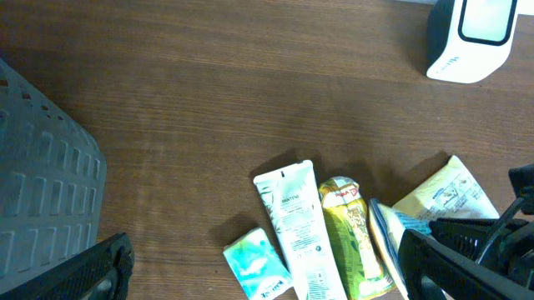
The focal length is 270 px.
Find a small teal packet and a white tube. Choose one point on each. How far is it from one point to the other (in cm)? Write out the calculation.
Small teal packet: at (262, 274), depth ≈ 30.5 cm
White tube: at (286, 186), depth ≈ 33.7 cm
Difference in the image plane ≈ 10.0 cm
Depth difference = 33.7 - 30.5 = 3.2 cm
Straight-line distance = √(difference in the image plane² + depth difference²) = √(10.0² + 3.2²) = 10.5 cm
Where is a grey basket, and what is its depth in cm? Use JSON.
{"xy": [52, 161], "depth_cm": 21.4}
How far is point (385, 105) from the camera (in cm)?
40.0
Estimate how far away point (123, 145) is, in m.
0.351
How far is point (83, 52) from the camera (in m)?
0.376
